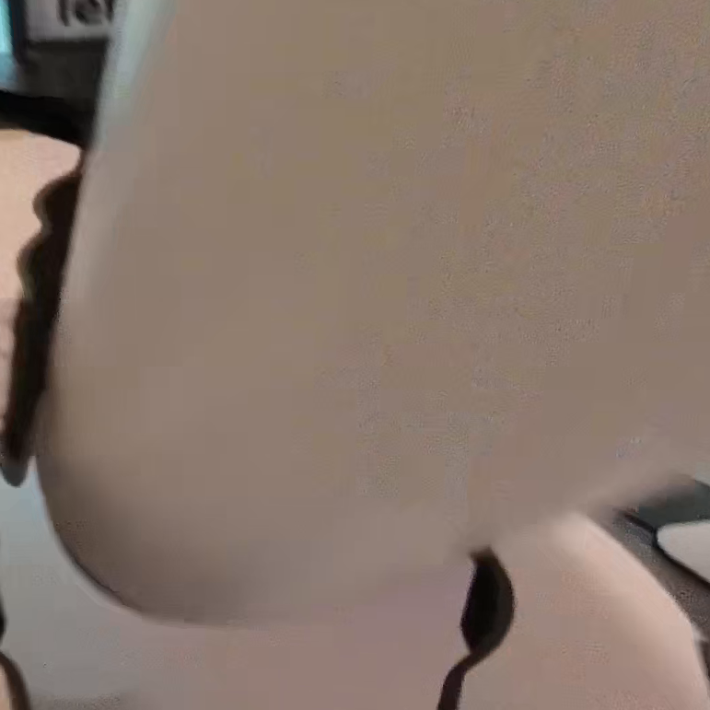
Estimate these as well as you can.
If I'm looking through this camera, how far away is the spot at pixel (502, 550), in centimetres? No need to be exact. 10 cm
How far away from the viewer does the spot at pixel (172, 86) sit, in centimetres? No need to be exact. 6 cm
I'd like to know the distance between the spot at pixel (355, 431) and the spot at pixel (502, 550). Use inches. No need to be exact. 2 in
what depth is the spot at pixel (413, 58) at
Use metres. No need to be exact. 0.05 m
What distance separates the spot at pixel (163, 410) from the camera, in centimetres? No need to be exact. 7 cm
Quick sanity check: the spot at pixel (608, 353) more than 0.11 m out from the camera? no
